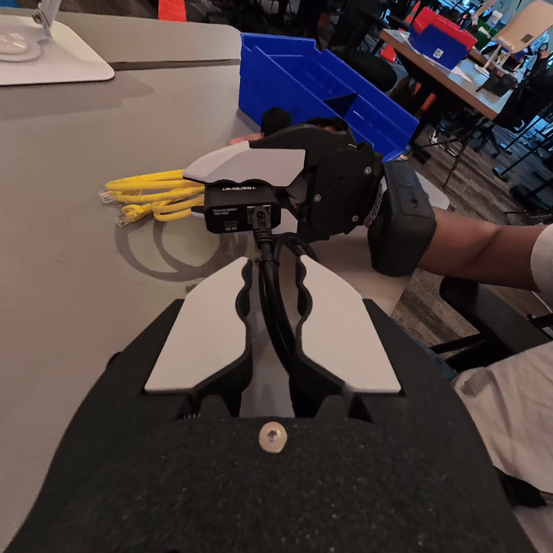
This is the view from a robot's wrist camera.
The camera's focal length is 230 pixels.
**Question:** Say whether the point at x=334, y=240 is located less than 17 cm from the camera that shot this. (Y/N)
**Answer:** N

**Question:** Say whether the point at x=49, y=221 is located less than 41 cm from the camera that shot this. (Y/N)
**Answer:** Y

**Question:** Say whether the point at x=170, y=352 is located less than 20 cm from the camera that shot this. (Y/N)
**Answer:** Y

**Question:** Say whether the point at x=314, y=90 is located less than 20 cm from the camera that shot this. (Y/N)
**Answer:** N

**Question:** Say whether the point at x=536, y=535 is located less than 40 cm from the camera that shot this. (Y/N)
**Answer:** Y

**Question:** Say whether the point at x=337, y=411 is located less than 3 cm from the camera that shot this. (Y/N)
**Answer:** N

